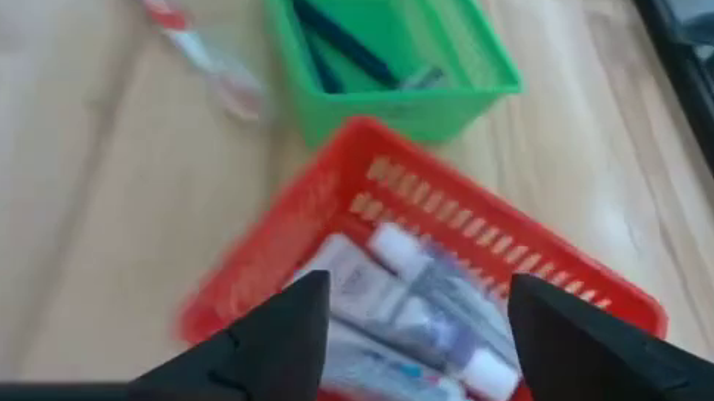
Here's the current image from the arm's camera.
- How far from pixel (559, 71) is the red bin at (285, 258)? Use a full sentence.
- Going straight from the red bin at (285, 258) to pixel (559, 71) covers 26.6 cm.
- Distance of the red bin at (285, 258) from the lens? Tell me briefly.
- The red bin at (285, 258) sits 19.0 cm from the camera.
- Report the depth value at pixel (633, 120). Tell me briefly.
- The depth of pixel (633, 120) is 34.1 cm.
- quick q: pixel (692, 134) farther from cam than pixel (437, 118)?
- yes
- Tell me the distance from the camera to pixel (605, 332). Tell me briefly.
- The image puts pixel (605, 332) at a depth of 7.4 cm.
- i need the depth for pixel (139, 12)
Tell me briefly.
- Measured from the camera, pixel (139, 12) is 27.6 cm away.
- Find the depth of pixel (87, 364). Use a full sentence.
- Seen from the camera, pixel (87, 364) lies at a depth of 17.9 cm.
